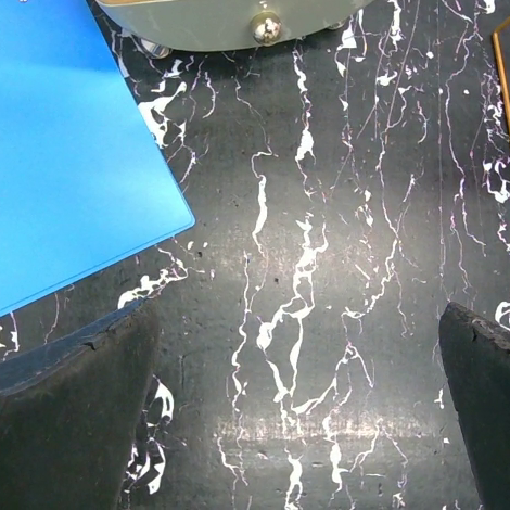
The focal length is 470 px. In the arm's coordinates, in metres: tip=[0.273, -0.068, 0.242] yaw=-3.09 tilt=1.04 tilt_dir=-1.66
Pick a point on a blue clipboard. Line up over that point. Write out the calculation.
Blue clipboard: pixel (16, 142)
Spot straight below the gripper: (234, 319)
Offset right in the picture ~ -0.163 m
Offset up in the picture ~ 0.127 m
Picture right, in the arm's axes = (cos(yaw), sin(yaw)) = (cos(-3.09), sin(-3.09)) = (-0.999, -0.052)
Picture up, in the arm's axes = (-sin(yaw), cos(yaw)) = (0.052, -0.999)
Move = offset right * picture right + offset up * picture up = -0.163 * (-0.999, -0.052) + 0.127 * (0.052, -0.999) = (0.169, -0.118) m
Target = tip + move = (0.273, -0.068) + (0.169, -0.118) = (0.442, -0.186) m
Length of the move = sqrt(0.169**2 + (-0.118)**2) = 0.206 m
Lined up already (within 0.02 m)? 0.206 >= 0.02, so no
